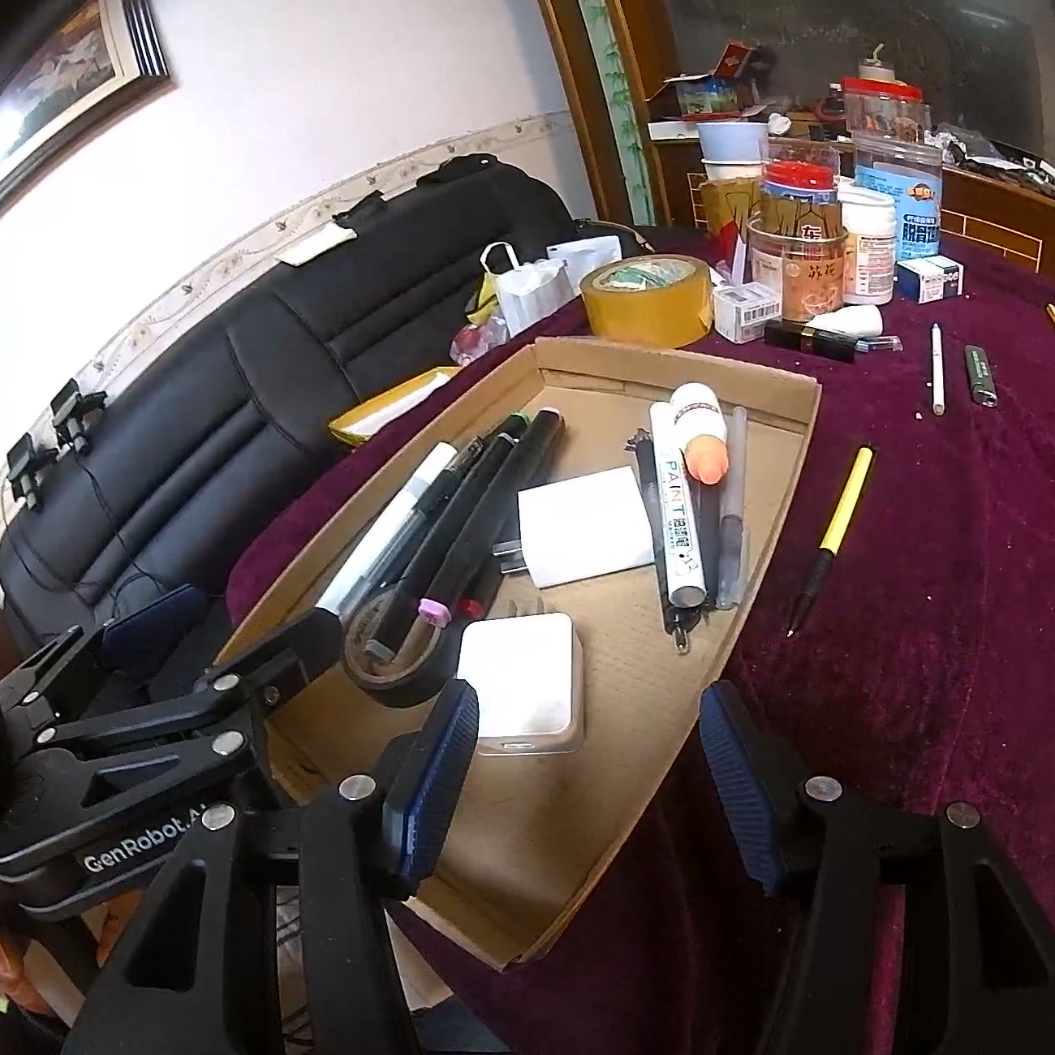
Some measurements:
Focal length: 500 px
The white charger block at (583, 525) — how wide is it in reality? In m, please. A rough figure will do. Number only.
0.06
Quick one: depth of the yellow pen at (853, 488)? In m, please. A rough figure will do. Number only.
0.24
Which is the far one, the shallow cardboard tray or the yellow tape roll?
yellow tape roll
